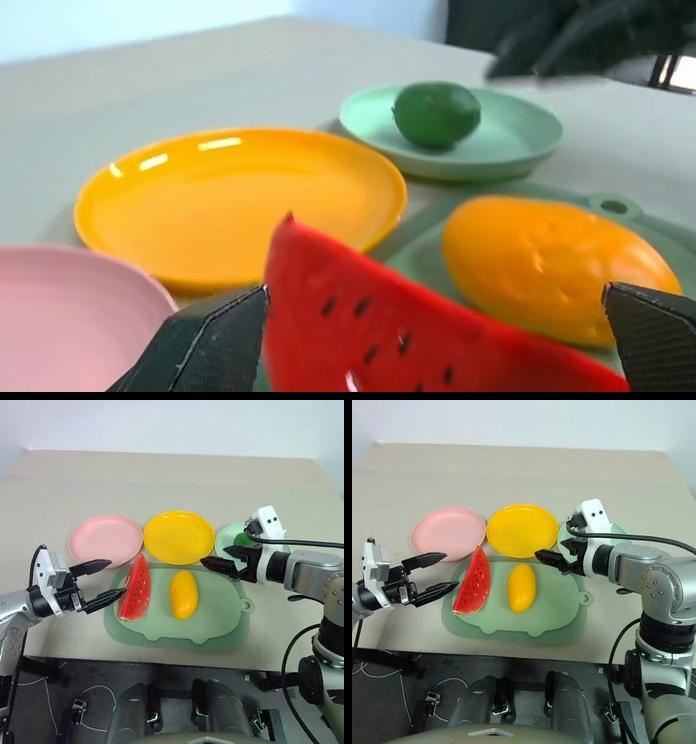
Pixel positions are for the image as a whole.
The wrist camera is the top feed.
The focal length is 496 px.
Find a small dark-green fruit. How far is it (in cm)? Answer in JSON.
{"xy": [437, 113], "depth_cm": 38.2}
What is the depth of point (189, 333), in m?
0.071
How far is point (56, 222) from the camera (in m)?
0.305
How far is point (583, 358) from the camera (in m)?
0.113
